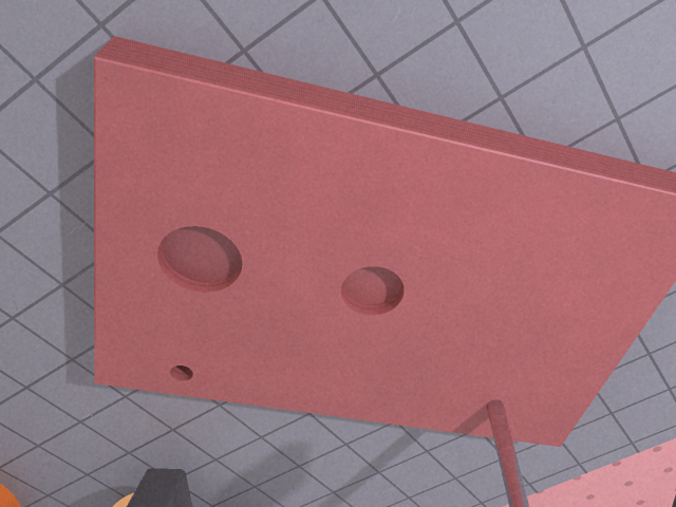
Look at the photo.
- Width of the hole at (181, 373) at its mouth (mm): 8mm
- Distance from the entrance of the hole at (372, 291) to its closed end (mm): 6mm
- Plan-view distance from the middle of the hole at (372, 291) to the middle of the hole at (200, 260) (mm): 56mm
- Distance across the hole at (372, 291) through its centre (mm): 21mm
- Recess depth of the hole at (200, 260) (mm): 5mm
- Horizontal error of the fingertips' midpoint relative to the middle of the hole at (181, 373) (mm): 91mm
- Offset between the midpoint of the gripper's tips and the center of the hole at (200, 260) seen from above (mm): 66mm
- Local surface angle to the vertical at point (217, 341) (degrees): 90 deg
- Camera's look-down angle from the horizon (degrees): 54 deg
